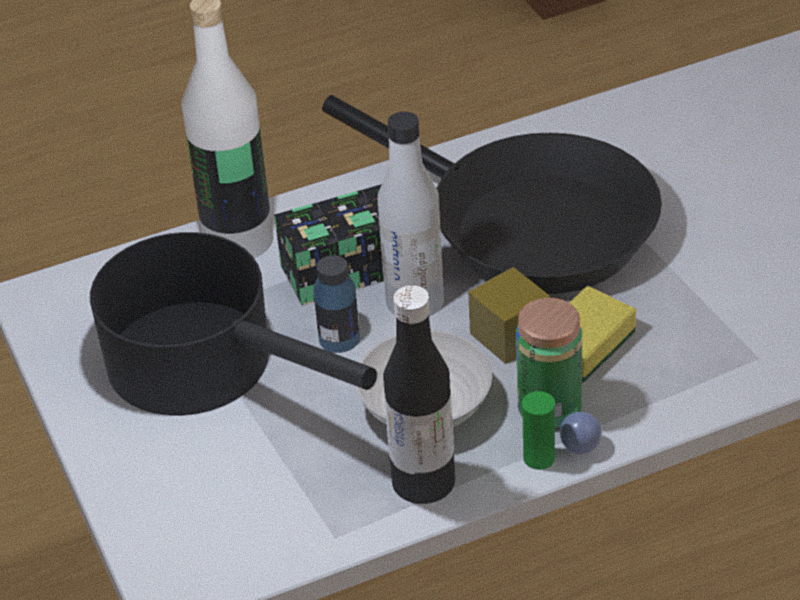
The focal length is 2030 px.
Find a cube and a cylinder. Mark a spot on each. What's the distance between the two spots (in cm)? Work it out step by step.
Cube: pixel (500, 311), depth ≈ 199.5 cm
Cylinder: pixel (538, 430), depth ≈ 187.8 cm
Offset in the image plane ≈ 11.3 cm
Depth offset = 199.5 − 187.8 = 11.7 cm
Straight-line distance = √(offset in the image plane² + depth offset²) = √(11.3² + 11.7²) = 16.3 cm
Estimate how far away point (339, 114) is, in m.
2.237
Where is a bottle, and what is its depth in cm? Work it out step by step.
Position in the image: (409, 217)
Opposite edges: (379, 216), (438, 212)
Apparent size = √((438 − 379)² + (216 − 212)²) = 59 px
Real size ≈ 5.8 cm
Distance from the camera = focal length × real size / apparent size = 2030 × 5.8 / 59 = 199.6 cm
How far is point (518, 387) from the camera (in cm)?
194.0
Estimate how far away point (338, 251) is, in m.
2.075
